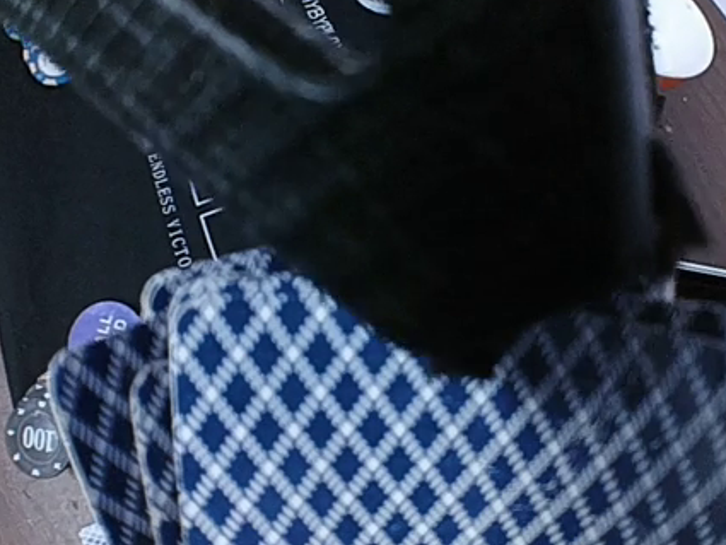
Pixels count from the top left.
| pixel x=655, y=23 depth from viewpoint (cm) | 37.4 |
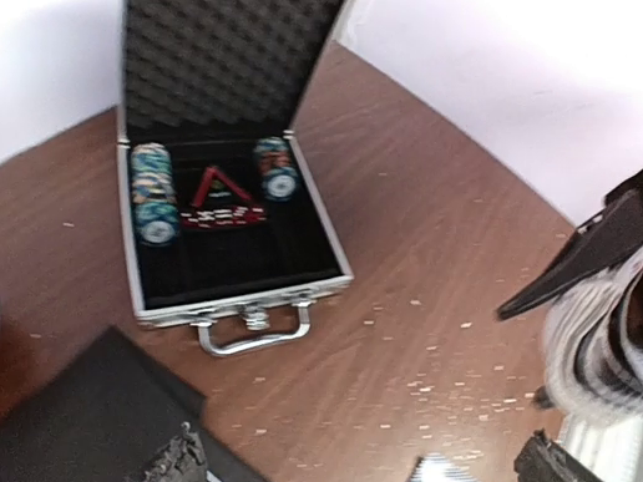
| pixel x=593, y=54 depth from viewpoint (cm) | 53.8 |
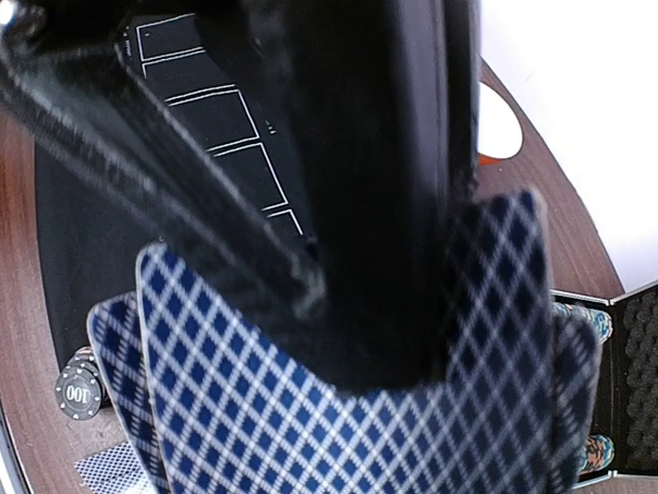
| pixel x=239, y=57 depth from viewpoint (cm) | 7.0 |
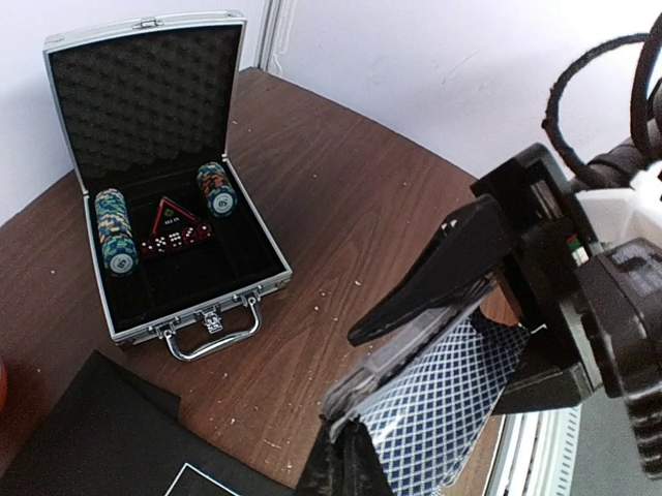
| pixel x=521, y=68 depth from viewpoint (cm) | 52.6 |
